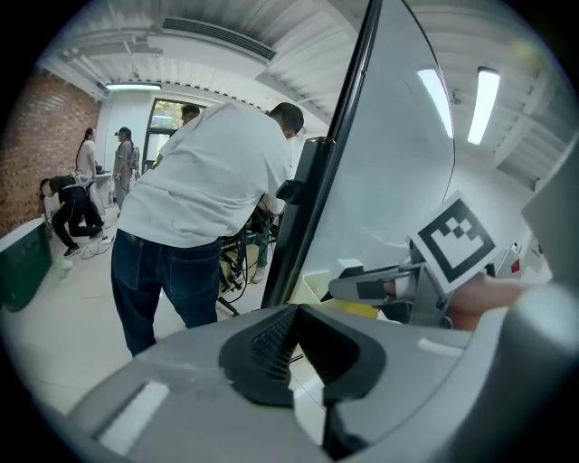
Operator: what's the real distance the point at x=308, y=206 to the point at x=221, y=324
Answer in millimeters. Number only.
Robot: 120
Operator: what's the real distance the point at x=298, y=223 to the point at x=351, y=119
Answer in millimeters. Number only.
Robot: 130
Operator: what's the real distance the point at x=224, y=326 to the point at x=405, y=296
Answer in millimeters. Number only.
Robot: 153
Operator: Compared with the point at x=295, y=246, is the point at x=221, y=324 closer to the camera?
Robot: Yes.
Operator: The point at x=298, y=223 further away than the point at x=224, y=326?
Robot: Yes.
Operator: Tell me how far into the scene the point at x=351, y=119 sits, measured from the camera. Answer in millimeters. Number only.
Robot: 116
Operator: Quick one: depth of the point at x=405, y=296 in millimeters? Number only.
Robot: 102
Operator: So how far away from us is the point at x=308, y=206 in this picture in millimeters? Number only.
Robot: 136
